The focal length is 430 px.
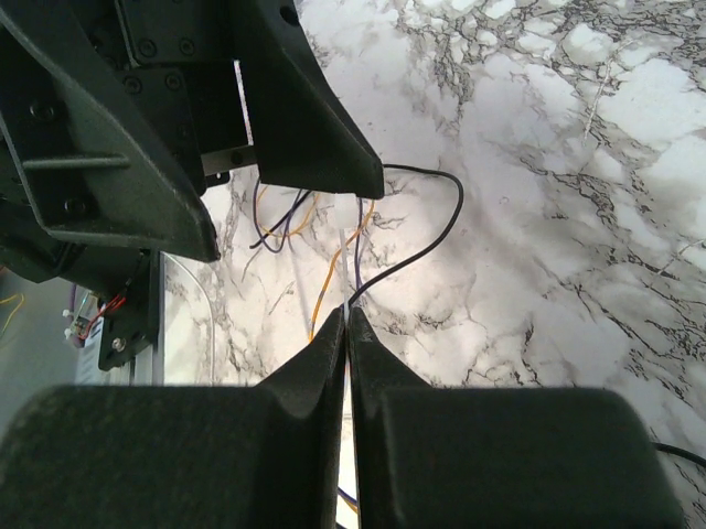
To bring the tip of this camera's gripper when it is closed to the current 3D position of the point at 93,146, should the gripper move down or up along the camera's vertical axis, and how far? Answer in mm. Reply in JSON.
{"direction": "up", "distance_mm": 52}

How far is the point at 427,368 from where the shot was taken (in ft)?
0.715

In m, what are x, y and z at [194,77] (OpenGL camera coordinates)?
(-0.064, 0.076, -0.173)

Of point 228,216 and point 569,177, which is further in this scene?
point 228,216

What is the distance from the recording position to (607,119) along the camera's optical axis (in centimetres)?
22.8

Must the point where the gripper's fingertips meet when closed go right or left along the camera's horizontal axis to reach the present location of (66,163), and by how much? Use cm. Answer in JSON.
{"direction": "left", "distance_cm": 7.9}

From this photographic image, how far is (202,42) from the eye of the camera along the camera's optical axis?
0.165 metres

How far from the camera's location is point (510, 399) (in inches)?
1.29

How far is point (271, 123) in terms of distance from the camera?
16.7 cm

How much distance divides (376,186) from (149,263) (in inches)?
13.49

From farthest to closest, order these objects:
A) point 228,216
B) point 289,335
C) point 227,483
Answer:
point 228,216 > point 289,335 > point 227,483

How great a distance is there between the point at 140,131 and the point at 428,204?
0.191 metres

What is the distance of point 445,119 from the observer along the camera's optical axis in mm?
295

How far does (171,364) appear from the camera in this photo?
0.335 metres

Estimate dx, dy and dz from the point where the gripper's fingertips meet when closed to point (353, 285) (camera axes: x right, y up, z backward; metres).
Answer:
(0.005, 0.006, -0.122)

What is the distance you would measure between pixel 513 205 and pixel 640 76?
96 mm

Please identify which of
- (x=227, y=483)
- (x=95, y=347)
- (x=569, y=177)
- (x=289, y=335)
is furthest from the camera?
(x=95, y=347)

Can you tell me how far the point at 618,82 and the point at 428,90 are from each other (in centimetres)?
12.6

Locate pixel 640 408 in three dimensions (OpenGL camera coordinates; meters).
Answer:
(0.109, -0.054, -0.163)

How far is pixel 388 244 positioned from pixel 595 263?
4.57 inches

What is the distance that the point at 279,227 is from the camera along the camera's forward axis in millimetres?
340

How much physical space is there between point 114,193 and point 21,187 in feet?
0.589

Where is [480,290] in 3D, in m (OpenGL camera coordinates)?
(0.064, -0.012, -0.222)

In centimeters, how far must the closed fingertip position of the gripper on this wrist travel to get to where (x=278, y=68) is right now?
9.1

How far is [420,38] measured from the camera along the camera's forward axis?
35.6cm

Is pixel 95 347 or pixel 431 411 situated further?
pixel 95 347

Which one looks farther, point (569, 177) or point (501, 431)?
point (569, 177)
